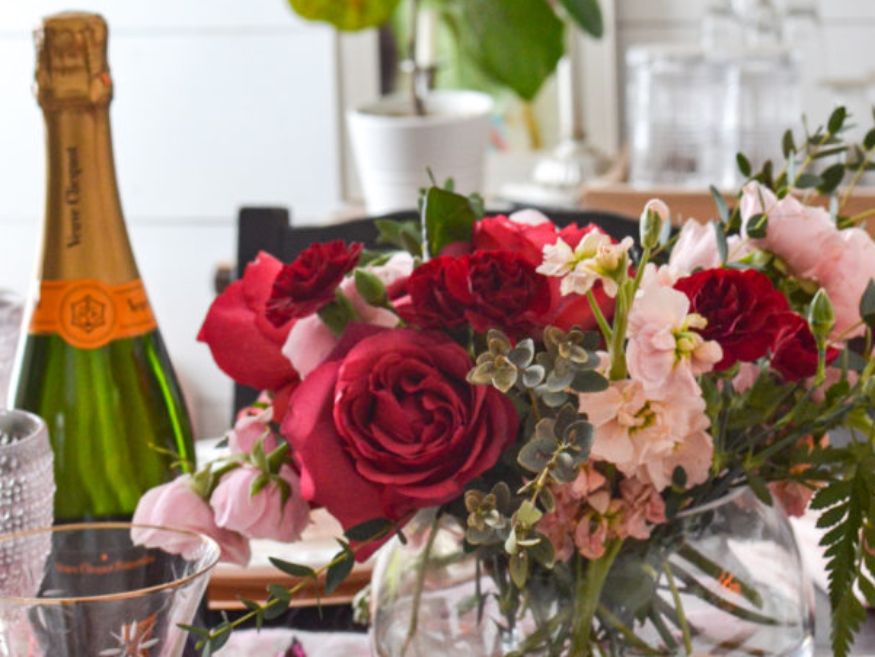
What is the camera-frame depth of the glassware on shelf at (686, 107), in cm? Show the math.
Edges: (679, 45), (679, 186)
Actual size across the view ≈ 18.2 cm
Size in pixels = 186 - 45 = 141 px
Focal length ≈ 1660 px
Depth = focal length * actual size / size in pixels = 1660 * 18.2 / 141 = 214.3 cm
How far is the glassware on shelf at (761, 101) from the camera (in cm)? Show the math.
Edges: (756, 50), (761, 166)
Actual size across the view ≈ 14.5 cm
Size in pixels = sqrt((761 - 756)^2 + (166 - 50)^2) = 116 px
Depth = focal length * actual size / size in pixels = 1660 * 14.5 / 116 = 207.5 cm
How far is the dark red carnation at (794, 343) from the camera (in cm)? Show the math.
Edges: (793, 313), (793, 382)
Actual size across the view ≈ 2.3 cm
Size in pixels = 382 - 313 = 69 px
Depth = focal length * actual size / size in pixels = 1660 * 2.3 / 69 = 55.3 cm
